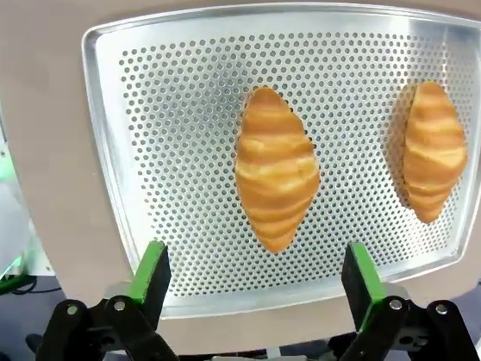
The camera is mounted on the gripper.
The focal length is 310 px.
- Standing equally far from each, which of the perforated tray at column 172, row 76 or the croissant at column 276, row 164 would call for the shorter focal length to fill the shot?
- The perforated tray
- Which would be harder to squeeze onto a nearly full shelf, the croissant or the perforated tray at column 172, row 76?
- The perforated tray
